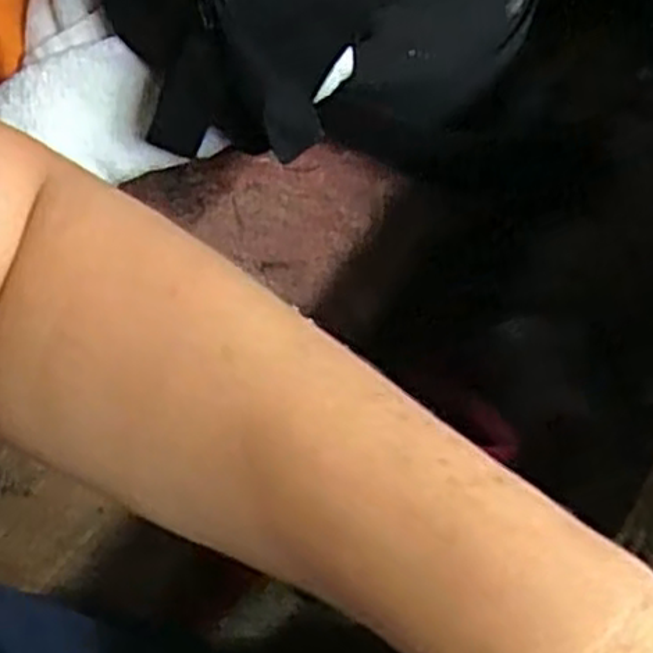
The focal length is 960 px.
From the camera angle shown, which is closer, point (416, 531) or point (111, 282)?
point (416, 531)

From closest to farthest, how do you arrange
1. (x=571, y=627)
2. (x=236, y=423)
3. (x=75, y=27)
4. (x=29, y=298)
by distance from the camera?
(x=571, y=627), (x=236, y=423), (x=29, y=298), (x=75, y=27)

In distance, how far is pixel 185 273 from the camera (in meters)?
0.266

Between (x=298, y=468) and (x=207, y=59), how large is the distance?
11.70 inches

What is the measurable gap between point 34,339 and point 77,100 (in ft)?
0.910

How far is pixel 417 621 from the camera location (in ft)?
0.714

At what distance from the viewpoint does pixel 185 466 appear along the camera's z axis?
253 mm

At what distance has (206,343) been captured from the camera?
252 millimetres

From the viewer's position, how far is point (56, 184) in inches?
11.36

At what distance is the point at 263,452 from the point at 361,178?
0.365 meters

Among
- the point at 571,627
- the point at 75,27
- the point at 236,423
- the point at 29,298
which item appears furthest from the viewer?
the point at 75,27

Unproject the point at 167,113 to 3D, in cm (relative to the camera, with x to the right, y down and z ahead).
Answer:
(-8.6, -11.5, 50.5)

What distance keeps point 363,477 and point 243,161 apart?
0.386 m

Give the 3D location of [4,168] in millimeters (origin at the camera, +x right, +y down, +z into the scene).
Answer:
(-94, -46, 272)

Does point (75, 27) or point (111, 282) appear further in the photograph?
point (75, 27)

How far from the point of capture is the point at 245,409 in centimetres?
24.4

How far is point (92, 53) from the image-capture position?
50.7 cm

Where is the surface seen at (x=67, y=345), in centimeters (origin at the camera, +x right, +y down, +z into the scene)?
(-7.2, 0.5, 26.4)

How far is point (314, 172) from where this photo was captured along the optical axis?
588 millimetres

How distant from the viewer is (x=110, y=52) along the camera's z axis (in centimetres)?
50.6

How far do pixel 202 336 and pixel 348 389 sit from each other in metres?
0.040

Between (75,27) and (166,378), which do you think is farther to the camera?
(75,27)

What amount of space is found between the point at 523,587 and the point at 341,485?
44mm
